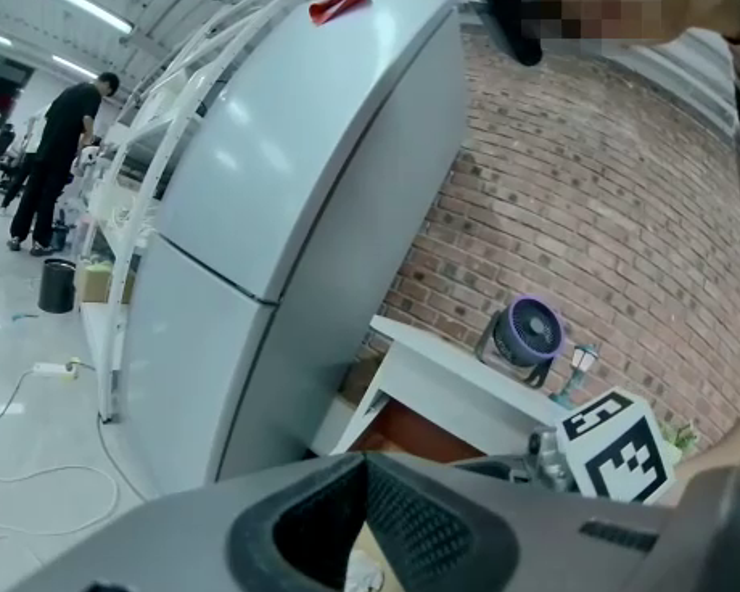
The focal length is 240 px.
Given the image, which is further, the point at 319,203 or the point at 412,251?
the point at 412,251

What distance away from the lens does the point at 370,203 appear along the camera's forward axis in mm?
496

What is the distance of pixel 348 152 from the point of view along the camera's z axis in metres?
0.36

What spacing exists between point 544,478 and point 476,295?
2.359ft

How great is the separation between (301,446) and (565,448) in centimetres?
87.3

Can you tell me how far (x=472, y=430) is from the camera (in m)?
0.26

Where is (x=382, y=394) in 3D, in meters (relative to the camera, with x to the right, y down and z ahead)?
(0.019, 0.151, 0.351)

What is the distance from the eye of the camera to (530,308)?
0.50 meters

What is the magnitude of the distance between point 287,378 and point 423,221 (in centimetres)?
72.0

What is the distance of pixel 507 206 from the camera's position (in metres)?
0.80

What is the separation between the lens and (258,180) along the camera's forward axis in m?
0.37

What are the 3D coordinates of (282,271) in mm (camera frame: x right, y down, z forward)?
(-128, -39, 349)

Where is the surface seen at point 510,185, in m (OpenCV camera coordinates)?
(0.508, -0.415, 0.809)

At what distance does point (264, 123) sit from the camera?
15.73 inches

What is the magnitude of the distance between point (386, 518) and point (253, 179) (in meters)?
0.47

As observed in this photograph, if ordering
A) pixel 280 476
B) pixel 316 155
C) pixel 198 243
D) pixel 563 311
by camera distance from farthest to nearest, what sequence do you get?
pixel 563 311 > pixel 198 243 > pixel 316 155 > pixel 280 476

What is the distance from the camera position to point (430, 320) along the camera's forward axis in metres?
0.83

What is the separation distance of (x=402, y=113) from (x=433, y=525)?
583mm

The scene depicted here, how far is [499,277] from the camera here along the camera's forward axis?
77.4 centimetres

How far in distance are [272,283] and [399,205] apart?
411 millimetres

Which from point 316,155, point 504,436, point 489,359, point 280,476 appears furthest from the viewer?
point 489,359

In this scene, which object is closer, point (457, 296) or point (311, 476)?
point (311, 476)

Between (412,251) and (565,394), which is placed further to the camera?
(412,251)
